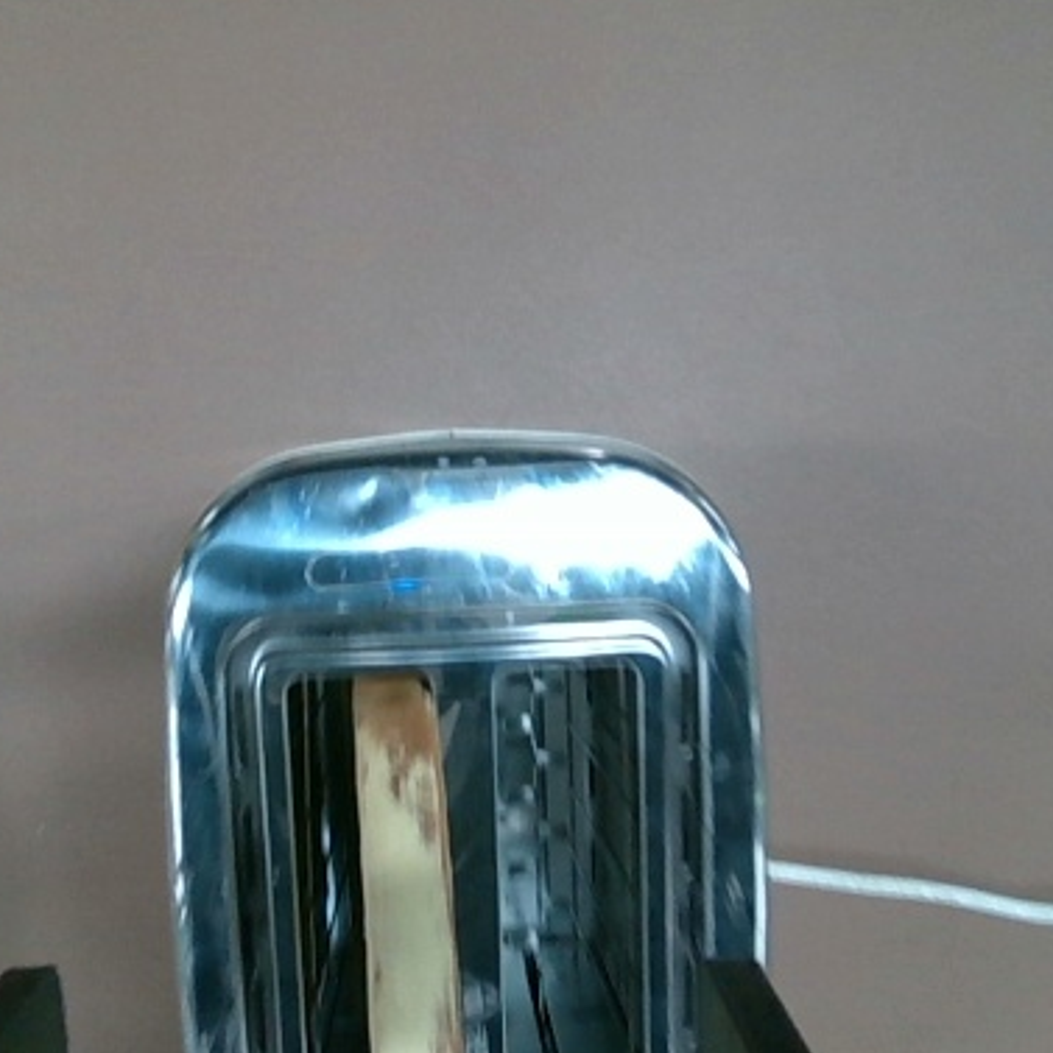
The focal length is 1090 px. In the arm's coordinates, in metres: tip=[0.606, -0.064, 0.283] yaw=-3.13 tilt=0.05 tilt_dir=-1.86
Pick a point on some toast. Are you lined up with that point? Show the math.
Toast: pixel (400, 934)
Going straight down, the gripper lands at: (404, 795)
Gap right in the picture ≈ -0.002 m
Gap up in the picture ≈ -0.036 m
Picture right, in the arm's axes = (cos(yaw), sin(yaw)) = (cos(-3.13), sin(-3.13)) = (-1.000, -0.012)
Picture up, in the arm's axes = (-sin(yaw), cos(yaw)) = (0.012, -1.000)
Move = gap right × picture right + gap up × picture up = -0.002 × (-1.000, -0.012) + (-0.036) × (0.012, -1.000) = (0.002, 0.036) m
Target = tip + move = (0.606, -0.064) + (0.002, 0.036) = (0.608, -0.028) m
Length of the move = √(0.002² + 0.036²) = 0.036 m
Lined up (within 0.02 m)? 0.036 ≥ 0.02, so no
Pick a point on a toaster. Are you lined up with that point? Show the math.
Toaster: pixel (467, 585)
Going straight down, the gripper lands at: (404, 795)
Gap right in the picture ≈ 0.017 m
Gap up in the picture ≈ 0.053 m
Picture right, in the arm's axes = (cos(yaw), sin(yaw)) = (cos(-3.13), sin(-3.13)) = (-1.000, -0.012)
Picture up, in the arm's axes = (-sin(yaw), cos(yaw)) = (0.012, -1.000)
Move = gap right × picture right + gap up × picture up = 0.017 × (-1.000, -0.012) + 0.053 × (0.012, -1.000) = (-0.016, -0.053) m
Target = tip + move = (0.606, -0.064) + (-0.016, -0.053) = (0.590, -0.117) m
Length of the move = √((-0.016)² + (-0.053)²) = 0.055 m
Lined up (within 0.02 m)? 0.055 ≥ 0.02, so no
